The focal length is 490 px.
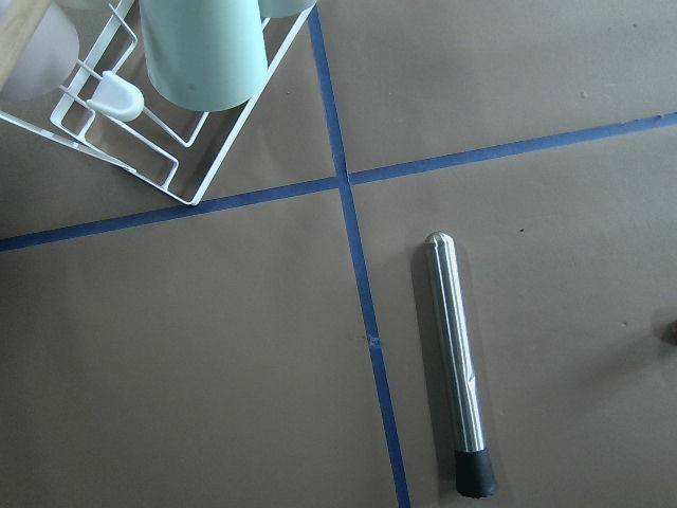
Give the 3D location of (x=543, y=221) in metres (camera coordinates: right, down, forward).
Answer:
(0.166, -0.029, 0.400)

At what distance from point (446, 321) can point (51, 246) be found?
0.321m

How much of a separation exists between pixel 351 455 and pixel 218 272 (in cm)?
18.4

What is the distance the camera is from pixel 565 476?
403 millimetres

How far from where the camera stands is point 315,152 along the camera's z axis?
397 mm

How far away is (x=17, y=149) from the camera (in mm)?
394

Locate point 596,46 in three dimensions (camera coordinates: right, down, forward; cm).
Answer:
(20.9, -17.1, 39.8)

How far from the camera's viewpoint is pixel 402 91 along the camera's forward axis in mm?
397

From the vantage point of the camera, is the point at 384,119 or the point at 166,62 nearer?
the point at 166,62

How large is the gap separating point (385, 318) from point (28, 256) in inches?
11.52

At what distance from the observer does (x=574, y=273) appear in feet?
1.314

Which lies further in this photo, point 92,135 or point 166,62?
point 92,135

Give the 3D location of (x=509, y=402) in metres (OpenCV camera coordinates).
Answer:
(0.139, 0.119, 0.401)

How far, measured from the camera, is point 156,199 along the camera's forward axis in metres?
0.396

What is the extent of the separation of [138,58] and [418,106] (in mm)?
227

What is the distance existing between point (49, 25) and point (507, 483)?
461 millimetres

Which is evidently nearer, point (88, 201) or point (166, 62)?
point (166, 62)

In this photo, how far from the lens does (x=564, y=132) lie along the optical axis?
39.9 centimetres

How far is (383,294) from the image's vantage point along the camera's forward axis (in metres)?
0.399

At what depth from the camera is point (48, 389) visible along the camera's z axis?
39.6cm

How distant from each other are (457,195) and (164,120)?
0.243 meters
